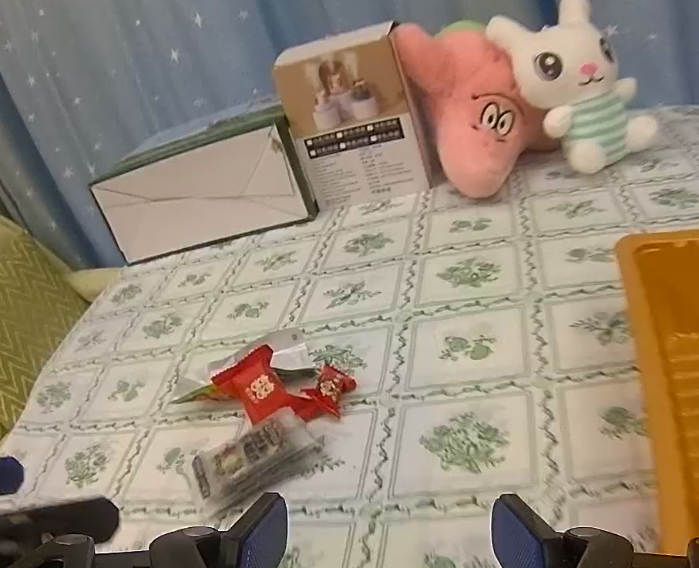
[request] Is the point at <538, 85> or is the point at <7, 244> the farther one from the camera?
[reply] The point at <7, 244>.
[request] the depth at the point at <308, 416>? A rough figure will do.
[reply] 37 cm.
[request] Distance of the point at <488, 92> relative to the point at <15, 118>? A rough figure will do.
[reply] 123 cm.
